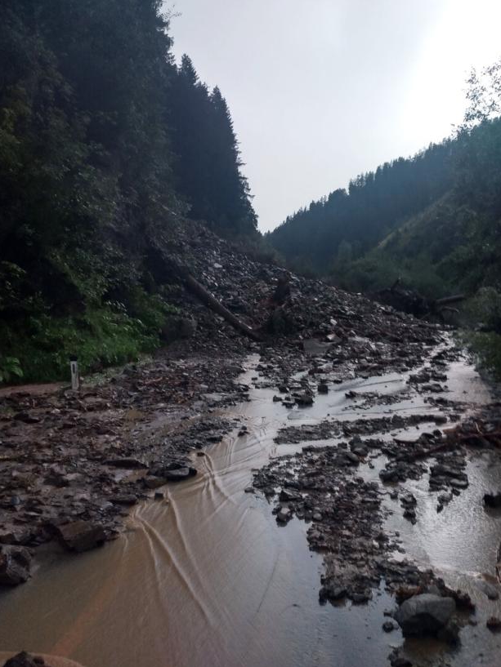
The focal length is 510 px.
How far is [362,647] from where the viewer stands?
10.8 feet

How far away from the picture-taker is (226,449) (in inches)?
293

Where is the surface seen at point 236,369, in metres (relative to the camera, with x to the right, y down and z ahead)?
(-0.38, 0.98, 13.93)

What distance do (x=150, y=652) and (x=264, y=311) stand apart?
1943cm

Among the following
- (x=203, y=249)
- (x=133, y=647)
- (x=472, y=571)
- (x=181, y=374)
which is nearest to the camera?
(x=133, y=647)

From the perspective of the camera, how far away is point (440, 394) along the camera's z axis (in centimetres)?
1126

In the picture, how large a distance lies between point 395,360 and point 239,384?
19.8 ft

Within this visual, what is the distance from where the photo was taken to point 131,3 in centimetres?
1993

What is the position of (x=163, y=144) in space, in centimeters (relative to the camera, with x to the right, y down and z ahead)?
(-383, -835, 2248)

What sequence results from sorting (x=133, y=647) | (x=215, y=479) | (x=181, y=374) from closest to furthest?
(x=133, y=647) < (x=215, y=479) < (x=181, y=374)

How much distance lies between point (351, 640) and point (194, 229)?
3434cm

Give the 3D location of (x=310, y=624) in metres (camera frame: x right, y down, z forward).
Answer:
(0.42, 2.03, 3.54)

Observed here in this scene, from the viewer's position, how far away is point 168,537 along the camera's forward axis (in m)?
4.80

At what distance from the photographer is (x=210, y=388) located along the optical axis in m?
11.5

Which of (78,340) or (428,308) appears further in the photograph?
(428,308)

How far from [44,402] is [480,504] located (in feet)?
23.7

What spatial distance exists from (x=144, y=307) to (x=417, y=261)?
44655mm

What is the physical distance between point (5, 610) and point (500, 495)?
4808 mm

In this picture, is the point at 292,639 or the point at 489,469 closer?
the point at 292,639

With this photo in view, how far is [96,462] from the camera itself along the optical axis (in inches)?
258

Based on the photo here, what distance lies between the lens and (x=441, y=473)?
6.24 m

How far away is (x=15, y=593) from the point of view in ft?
12.6

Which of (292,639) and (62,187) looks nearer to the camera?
(292,639)
